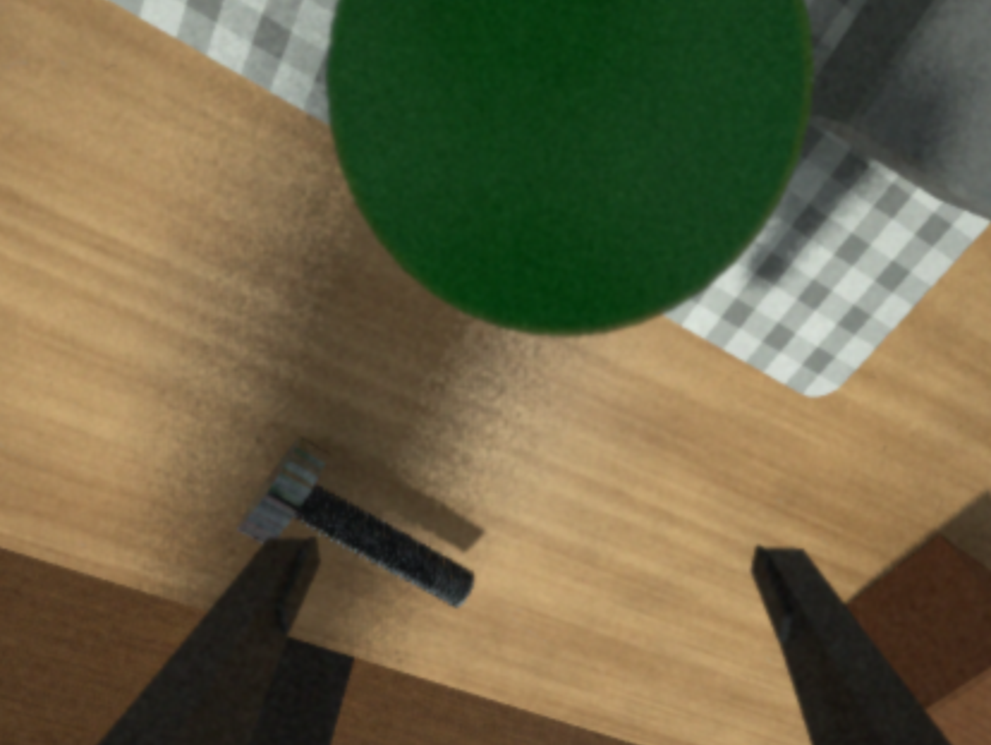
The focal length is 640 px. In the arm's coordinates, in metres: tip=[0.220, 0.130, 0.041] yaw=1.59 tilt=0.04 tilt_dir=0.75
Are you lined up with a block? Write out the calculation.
Block: pixel (965, 85)
Spot straight below the gripper: (533, 377)
Gap right in the picture ~ 0.078 m
Gap up in the picture ~ 0.078 m
Picture right, in the arm's axes = (cos(yaw), sin(yaw)) = (cos(1.59), sin(1.59)) = (-0.019, 1.000)
Picture up, in the arm's axes = (-sin(yaw), cos(yaw)) = (-1.000, -0.019)
Move = gap right * picture right + gap up * picture up = 0.078 * (-0.019, 1.000) + 0.078 * (-1.000, -0.019) = (-0.079, 0.077) m
New position = tip + move = (0.220, 0.130) + (-0.079, 0.077) = (0.141, 0.207) m
Distance to move = sqrt((-0.079)**2 + 0.077**2) = 0.110 m
Lined up (within 0.02 m)? 0.110 >= 0.02, so no
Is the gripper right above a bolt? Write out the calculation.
Bolt: pixel (348, 525)
Spot straight below the gripper: (533, 377)
Gap right in the picture ~ -0.051 m
Gap up in the picture ~ -0.037 m
Picture right, in the arm's axes = (cos(yaw), sin(yaw)) = (cos(1.59), sin(1.59)) = (-0.019, 1.000)
Picture up, in the arm's axes = (-sin(yaw), cos(yaw)) = (-1.000, -0.019)
Move = gap right * picture right + gap up * picture up = -0.051 * (-0.019, 1.000) + (-0.037) * (-1.000, -0.019) = (0.038, -0.050) m
New position = tip + move = (0.220, 0.130) + (0.038, -0.050) = (0.258, 0.080) m
Distance to move = sqrt(0.038**2 + (-0.050)**2) = 0.063 m
Lined up (within 0.02 m)? 0.063 >= 0.02, so no
